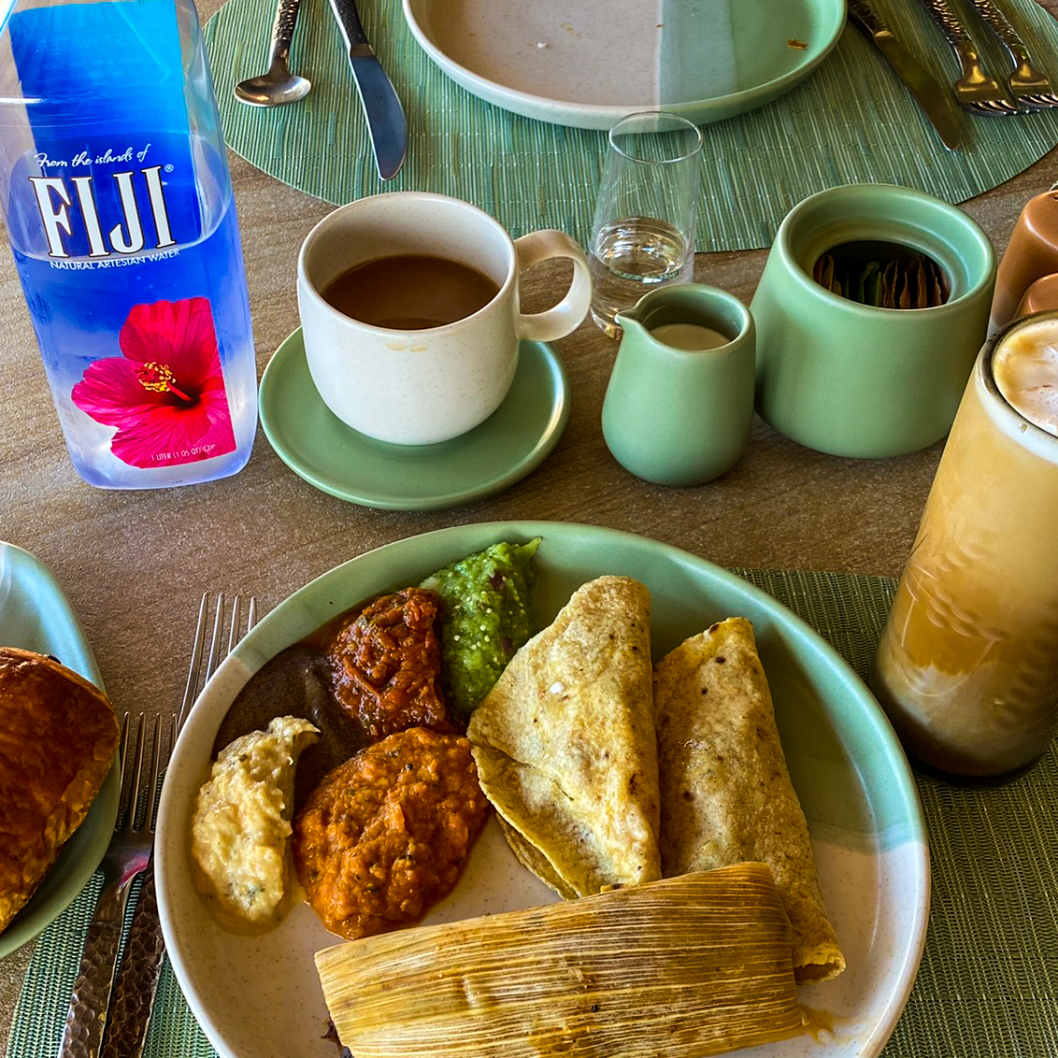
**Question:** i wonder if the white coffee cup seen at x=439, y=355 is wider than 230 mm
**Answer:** No

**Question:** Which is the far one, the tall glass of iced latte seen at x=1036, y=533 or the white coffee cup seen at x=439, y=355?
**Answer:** The white coffee cup

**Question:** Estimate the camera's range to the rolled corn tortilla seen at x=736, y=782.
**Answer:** Around 517 mm

